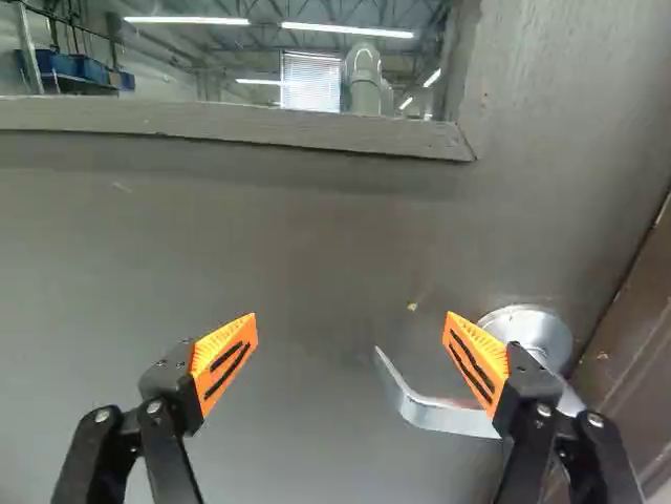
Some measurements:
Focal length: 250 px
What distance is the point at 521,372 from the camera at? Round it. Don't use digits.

eleven centimetres

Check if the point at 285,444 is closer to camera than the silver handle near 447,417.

nope

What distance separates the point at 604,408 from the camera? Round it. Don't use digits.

nineteen centimetres

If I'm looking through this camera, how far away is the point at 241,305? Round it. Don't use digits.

twenty-one centimetres

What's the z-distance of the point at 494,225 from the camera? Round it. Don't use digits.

eighteen centimetres

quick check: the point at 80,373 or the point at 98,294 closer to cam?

the point at 98,294

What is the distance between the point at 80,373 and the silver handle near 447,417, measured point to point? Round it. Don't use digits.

thirty-six centimetres

